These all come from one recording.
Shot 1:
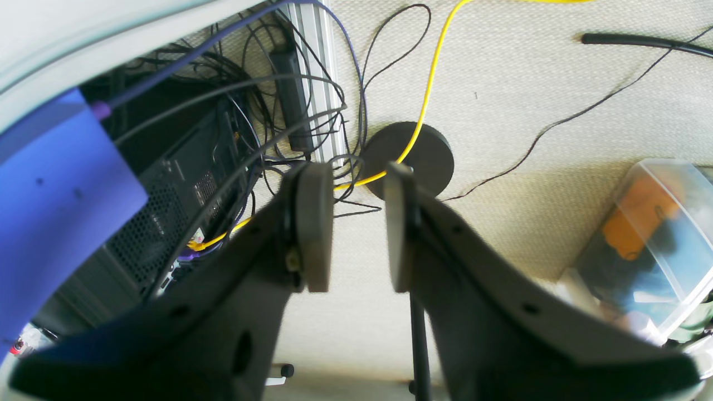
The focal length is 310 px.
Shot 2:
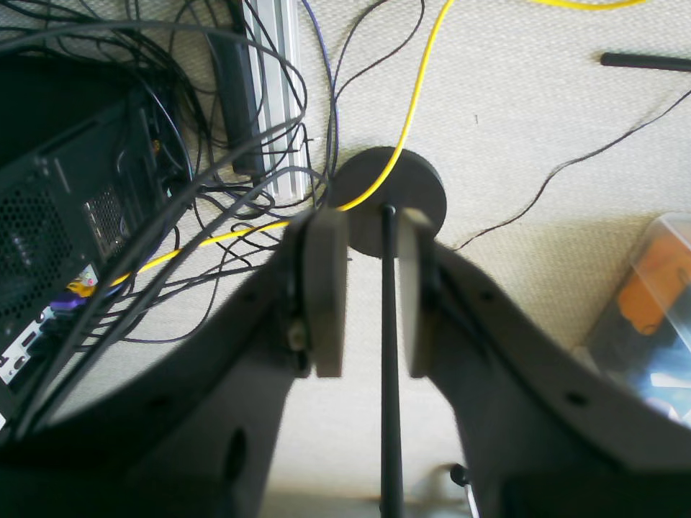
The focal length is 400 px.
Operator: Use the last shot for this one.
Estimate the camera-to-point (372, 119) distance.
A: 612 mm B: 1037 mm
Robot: A
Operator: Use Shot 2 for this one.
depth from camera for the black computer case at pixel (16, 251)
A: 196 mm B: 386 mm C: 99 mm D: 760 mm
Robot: B
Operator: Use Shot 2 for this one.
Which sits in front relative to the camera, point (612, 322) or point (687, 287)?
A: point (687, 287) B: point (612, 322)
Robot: A
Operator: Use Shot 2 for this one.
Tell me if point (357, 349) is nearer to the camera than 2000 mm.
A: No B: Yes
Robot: B
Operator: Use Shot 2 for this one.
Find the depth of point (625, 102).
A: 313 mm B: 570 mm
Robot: B
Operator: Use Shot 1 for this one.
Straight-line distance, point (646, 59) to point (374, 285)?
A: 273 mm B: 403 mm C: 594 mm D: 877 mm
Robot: D
